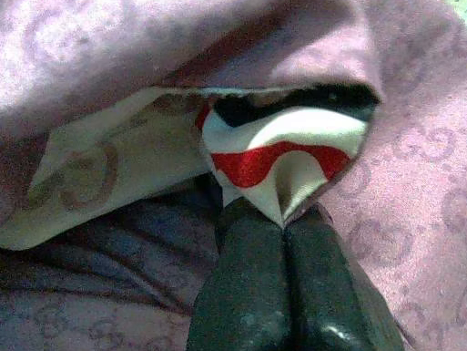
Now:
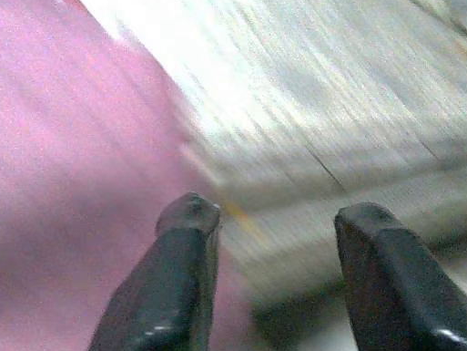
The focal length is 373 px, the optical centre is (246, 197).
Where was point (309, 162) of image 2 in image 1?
out of view
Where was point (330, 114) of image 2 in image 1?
out of view
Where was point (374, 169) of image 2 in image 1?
out of view
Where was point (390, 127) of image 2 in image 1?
out of view
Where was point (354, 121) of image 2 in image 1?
out of view
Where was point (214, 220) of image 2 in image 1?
on the gripper
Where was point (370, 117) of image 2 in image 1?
out of view
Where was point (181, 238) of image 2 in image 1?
on the gripper
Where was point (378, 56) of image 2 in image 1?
out of view
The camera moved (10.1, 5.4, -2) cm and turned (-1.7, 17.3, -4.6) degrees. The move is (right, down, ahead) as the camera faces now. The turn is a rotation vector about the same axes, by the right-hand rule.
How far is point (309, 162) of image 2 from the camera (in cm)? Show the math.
Same point in image 1: out of view, so can't triangulate
Estimated depth ~ 28.2 cm
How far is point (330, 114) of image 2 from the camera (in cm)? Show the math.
Same point in image 1: out of view, so can't triangulate
Estimated depth ~ 32.2 cm
